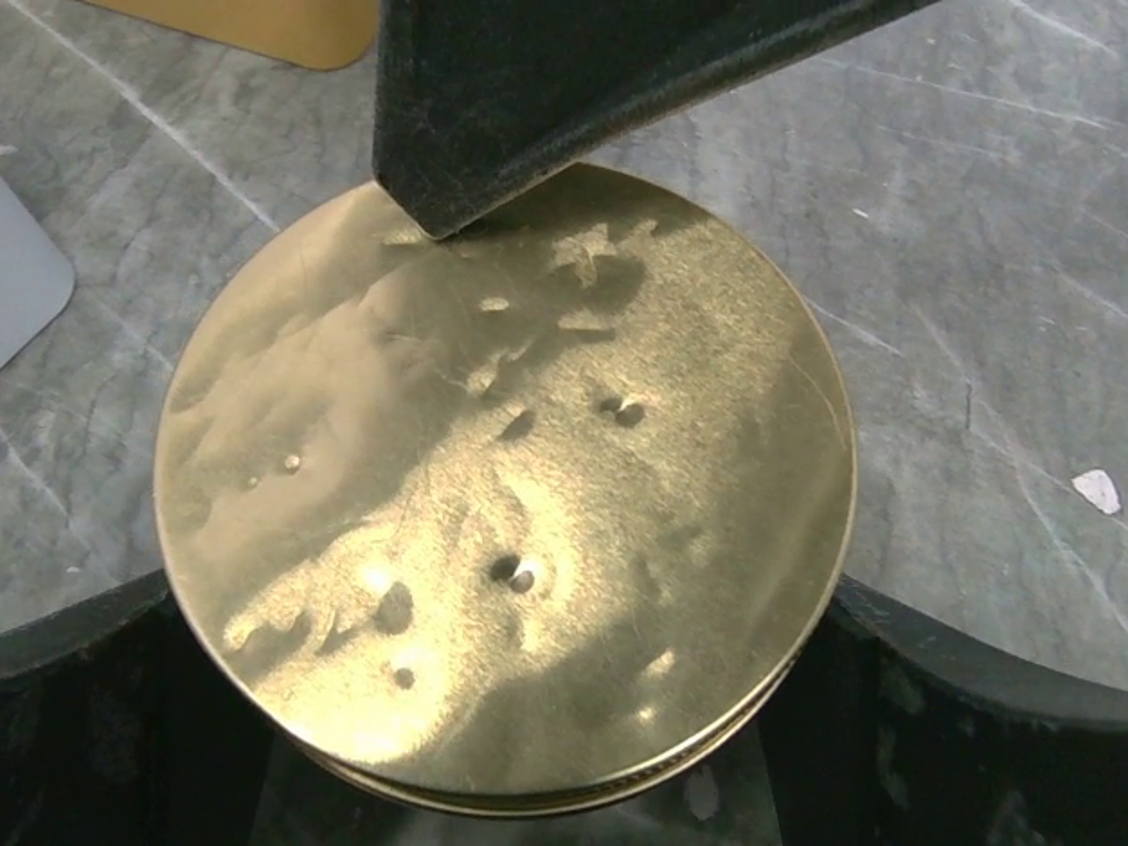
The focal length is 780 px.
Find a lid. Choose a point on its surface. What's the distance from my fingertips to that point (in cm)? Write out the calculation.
Where the fingertips would meet: pixel (523, 528), depth ≈ 14.9 cm
Lid: pixel (506, 488), depth ≈ 8.5 cm
Forward = object depth - fingertip depth = 8.5 - 14.9 = -6.4 cm
Right of the fingertips ≈ 0.1 cm
Down from the fingertips ≈ -1.2 cm
Total distance = sqrt(forward^2 + right^2 + down^2) = sqrt((-6.4)^2 + 0.1^2 + (-1.2)^2) = 6.5 cm
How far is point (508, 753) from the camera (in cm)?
7.5
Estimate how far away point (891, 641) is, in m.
0.086
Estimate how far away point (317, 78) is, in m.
0.214
